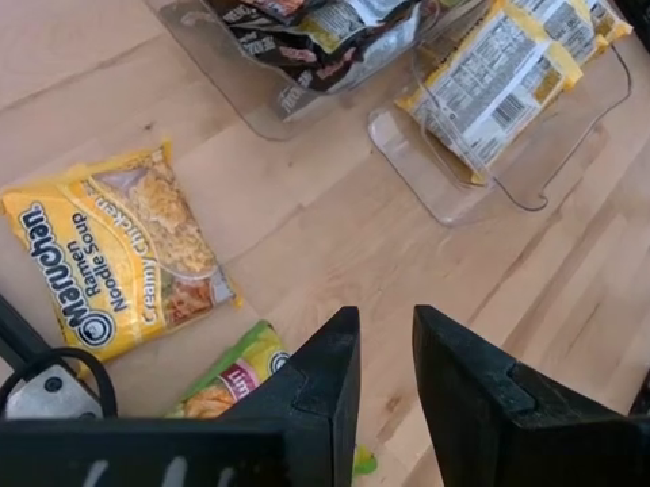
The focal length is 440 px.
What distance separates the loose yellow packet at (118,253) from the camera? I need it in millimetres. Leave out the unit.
294

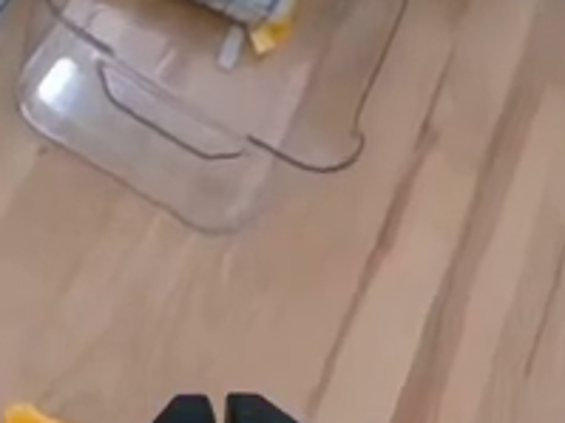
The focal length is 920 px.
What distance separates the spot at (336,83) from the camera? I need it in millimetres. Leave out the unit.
582

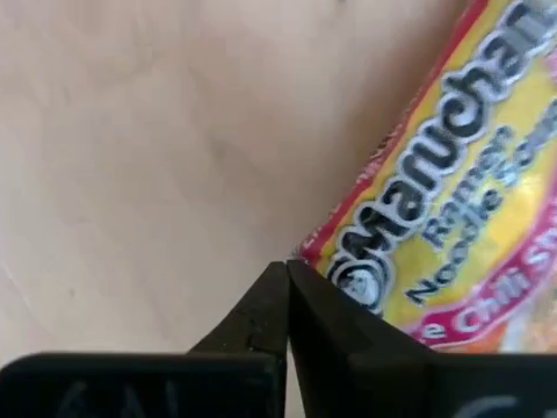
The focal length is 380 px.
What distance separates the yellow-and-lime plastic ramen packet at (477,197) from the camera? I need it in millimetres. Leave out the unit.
105

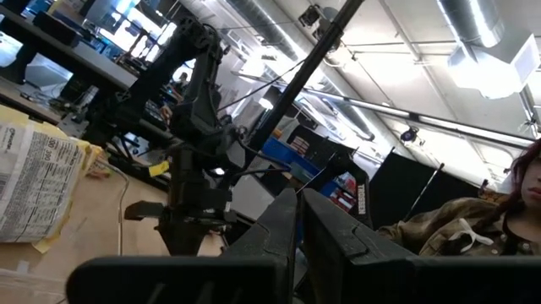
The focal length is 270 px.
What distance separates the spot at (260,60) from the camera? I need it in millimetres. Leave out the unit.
4933

